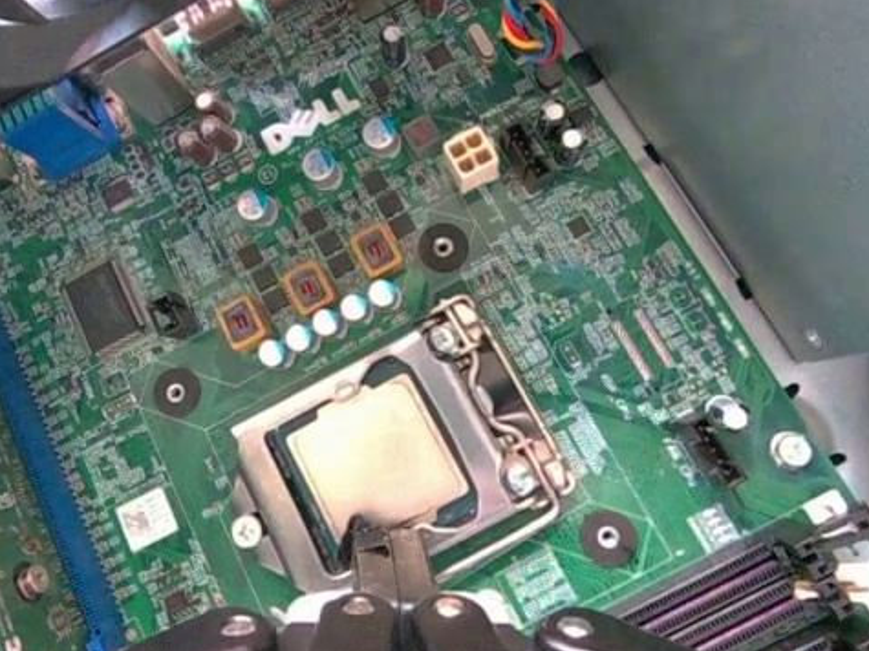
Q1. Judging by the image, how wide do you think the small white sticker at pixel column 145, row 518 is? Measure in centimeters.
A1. 1.3 centimeters.

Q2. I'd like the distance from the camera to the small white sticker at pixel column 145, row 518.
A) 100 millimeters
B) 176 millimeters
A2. B) 176 millimeters

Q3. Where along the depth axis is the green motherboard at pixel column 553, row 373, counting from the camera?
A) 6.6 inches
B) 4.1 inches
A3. A) 6.6 inches

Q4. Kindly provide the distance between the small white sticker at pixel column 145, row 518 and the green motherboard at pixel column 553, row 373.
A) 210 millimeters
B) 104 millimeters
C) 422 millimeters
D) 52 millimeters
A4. B) 104 millimeters

